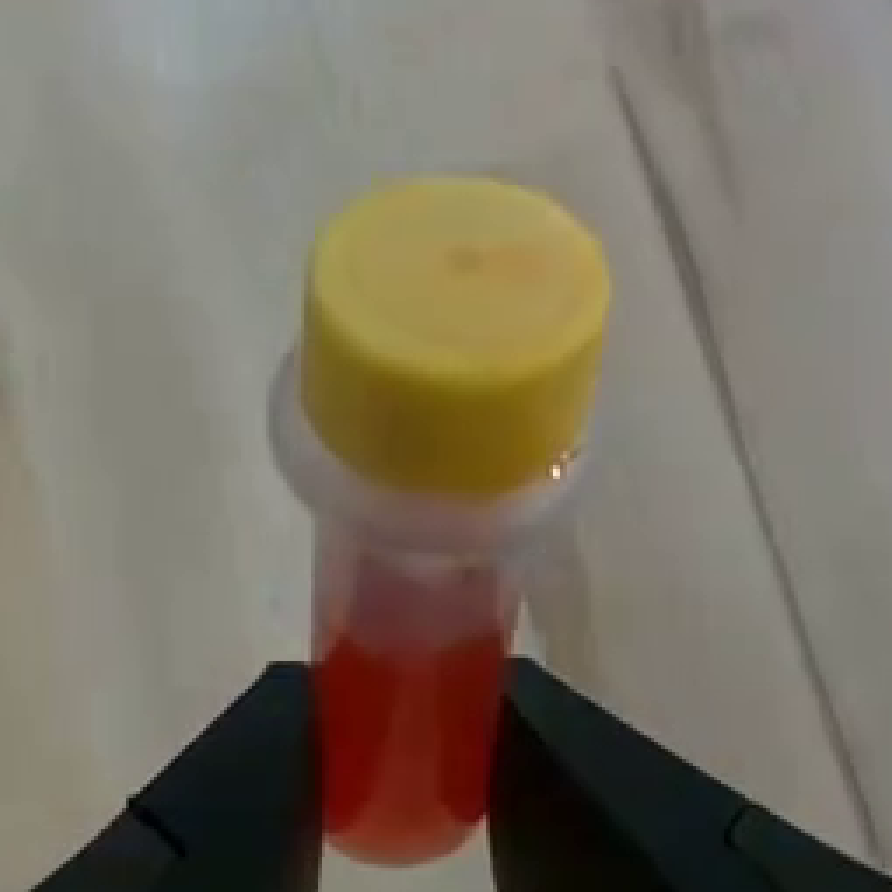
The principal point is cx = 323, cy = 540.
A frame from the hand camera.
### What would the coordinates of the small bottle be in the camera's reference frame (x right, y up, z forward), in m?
(0.006, 0.007, 0.056)

